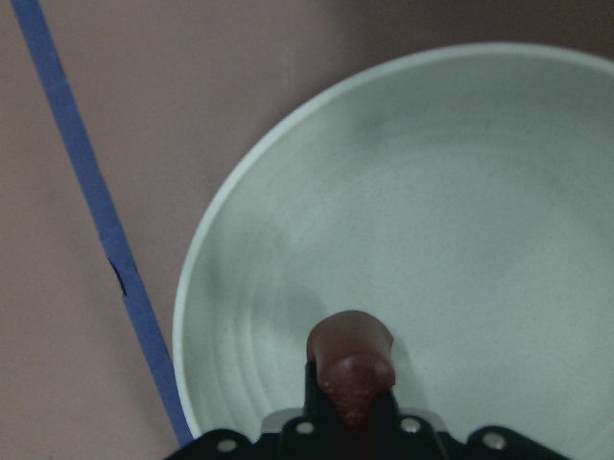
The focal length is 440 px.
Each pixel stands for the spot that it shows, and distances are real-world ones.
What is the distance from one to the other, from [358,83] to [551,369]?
5.13 inches

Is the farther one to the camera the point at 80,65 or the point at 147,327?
the point at 147,327

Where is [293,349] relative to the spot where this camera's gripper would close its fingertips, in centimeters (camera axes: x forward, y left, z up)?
(1.2, 1.9, 1.2)

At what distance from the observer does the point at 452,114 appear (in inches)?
5.65

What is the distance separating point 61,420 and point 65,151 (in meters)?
0.116

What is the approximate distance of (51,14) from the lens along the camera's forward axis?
0.153 m

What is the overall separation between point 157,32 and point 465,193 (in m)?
0.120

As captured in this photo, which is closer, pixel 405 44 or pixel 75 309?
pixel 405 44

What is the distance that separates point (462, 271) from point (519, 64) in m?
0.072

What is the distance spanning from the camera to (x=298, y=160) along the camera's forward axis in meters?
0.144

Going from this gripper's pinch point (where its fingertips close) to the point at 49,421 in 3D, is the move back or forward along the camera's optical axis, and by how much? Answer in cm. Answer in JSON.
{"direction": "forward", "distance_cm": 3.1}

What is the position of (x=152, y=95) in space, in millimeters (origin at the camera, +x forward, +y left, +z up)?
(157, 56, 47)

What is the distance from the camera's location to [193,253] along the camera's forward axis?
143 mm

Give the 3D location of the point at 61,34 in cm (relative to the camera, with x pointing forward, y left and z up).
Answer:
(15.4, 8.7, 6.8)

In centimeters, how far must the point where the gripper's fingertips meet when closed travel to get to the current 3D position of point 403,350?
2.8

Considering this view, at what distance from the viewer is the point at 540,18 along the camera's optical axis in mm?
144

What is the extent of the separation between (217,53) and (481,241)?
0.114 metres

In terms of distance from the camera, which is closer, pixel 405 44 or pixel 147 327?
pixel 405 44

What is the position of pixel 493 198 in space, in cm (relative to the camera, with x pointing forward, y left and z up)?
(15.5, -6.4, 1.1)

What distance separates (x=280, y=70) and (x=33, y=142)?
0.096 m

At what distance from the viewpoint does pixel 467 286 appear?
0.164 m

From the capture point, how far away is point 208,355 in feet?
0.528

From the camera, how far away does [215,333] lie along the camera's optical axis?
162 millimetres

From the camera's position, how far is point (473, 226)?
158 mm

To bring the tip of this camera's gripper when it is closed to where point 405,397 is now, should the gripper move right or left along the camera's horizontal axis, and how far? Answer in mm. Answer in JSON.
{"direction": "right", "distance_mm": 25}
